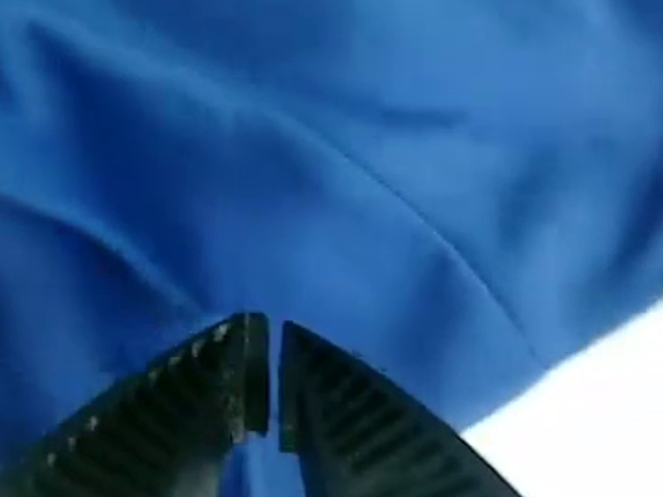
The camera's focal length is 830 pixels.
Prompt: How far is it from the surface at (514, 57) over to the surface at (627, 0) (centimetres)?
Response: 2.5 centimetres or so.

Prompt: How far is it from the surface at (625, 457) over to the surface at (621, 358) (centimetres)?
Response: 2.2 centimetres or so.

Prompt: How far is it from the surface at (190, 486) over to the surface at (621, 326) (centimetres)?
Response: 10.5 centimetres or so.

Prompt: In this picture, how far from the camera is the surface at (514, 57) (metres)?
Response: Looks like 0.157 metres.

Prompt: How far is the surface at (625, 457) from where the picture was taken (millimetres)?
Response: That's 181 millimetres.

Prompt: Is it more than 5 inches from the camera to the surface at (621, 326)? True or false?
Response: true

